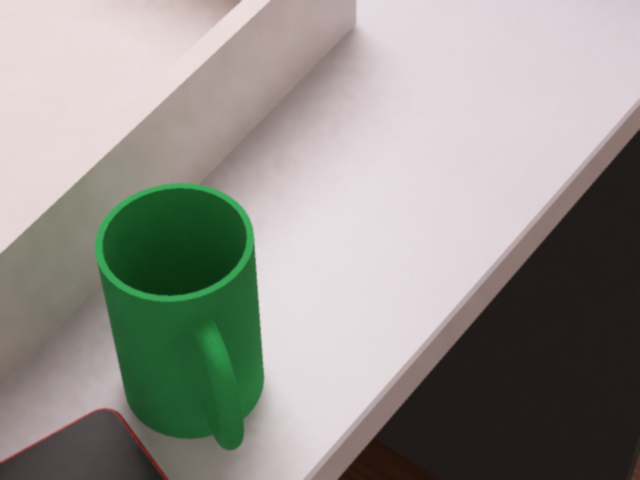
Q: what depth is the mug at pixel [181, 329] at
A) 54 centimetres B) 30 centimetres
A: A) 54 centimetres
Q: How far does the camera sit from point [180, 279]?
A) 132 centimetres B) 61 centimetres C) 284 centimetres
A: B) 61 centimetres
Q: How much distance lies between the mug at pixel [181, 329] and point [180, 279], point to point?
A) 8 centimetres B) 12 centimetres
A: A) 8 centimetres
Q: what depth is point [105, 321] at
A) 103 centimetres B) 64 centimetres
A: B) 64 centimetres
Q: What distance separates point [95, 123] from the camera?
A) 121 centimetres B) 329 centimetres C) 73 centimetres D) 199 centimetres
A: C) 73 centimetres
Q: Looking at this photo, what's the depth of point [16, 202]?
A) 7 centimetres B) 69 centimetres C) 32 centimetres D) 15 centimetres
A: B) 69 centimetres
